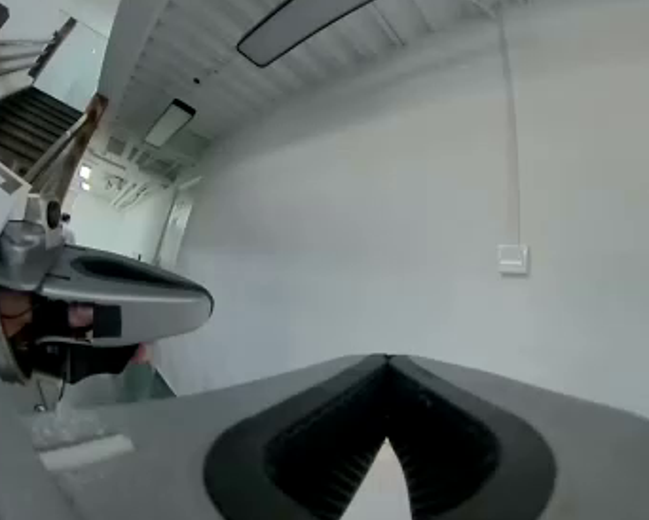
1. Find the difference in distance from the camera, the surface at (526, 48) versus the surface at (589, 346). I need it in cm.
roughly 21 cm
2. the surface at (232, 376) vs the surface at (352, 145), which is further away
the surface at (232, 376)
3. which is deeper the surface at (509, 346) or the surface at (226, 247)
the surface at (226, 247)
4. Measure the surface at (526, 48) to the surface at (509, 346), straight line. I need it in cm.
roughly 112 cm
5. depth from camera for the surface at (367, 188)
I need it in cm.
roughly 122 cm
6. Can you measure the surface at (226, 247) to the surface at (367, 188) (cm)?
roughly 125 cm
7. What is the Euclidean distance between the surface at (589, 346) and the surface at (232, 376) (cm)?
roughly 174 cm
